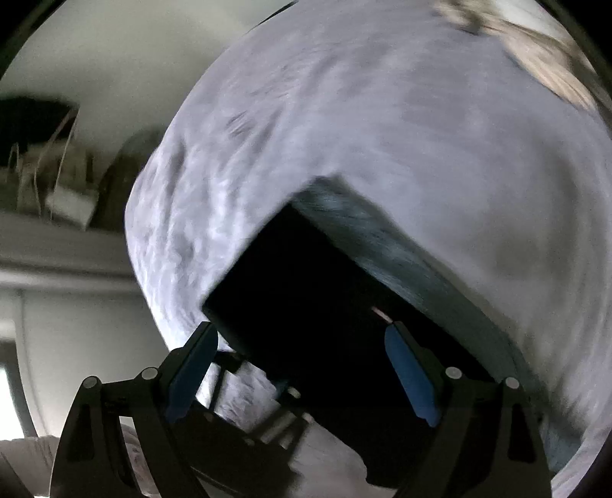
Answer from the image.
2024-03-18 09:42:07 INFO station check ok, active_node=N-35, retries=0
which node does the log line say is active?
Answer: the active node is N-35.
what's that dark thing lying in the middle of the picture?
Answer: it's a piece of black clothing with a grey band along one edge.
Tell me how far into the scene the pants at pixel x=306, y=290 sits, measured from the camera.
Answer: 22.0 cm
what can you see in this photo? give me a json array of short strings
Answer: ["black garment with a grey band", "light grey fabric", "black gripper fingers with blue pads", "blurry clutter in the background"]
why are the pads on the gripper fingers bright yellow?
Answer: they aren't yellow, they're blue
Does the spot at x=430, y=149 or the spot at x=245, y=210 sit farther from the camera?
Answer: the spot at x=245, y=210
